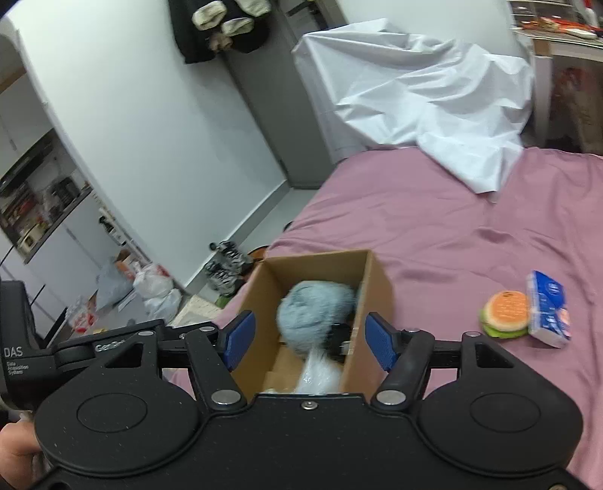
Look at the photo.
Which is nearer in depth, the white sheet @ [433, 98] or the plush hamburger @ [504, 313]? the plush hamburger
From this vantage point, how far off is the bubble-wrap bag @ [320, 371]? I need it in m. 0.287 meters
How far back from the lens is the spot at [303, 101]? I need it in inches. 48.6 inches
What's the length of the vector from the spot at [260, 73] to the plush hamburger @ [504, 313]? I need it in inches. 57.4 inches
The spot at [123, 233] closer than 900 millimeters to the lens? no
